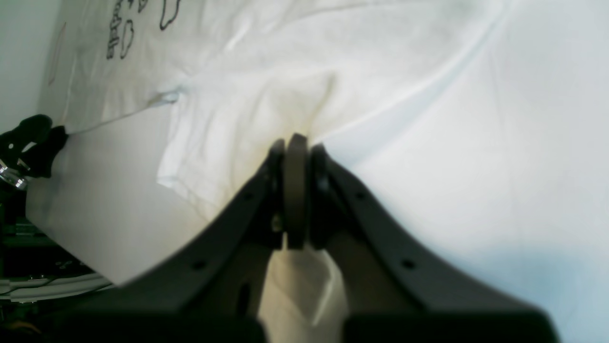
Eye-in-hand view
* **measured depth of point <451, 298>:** 5.0cm.
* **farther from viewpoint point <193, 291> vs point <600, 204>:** Point <600, 204>.
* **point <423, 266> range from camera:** 5.8cm.
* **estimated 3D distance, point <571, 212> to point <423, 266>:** 6.3cm.
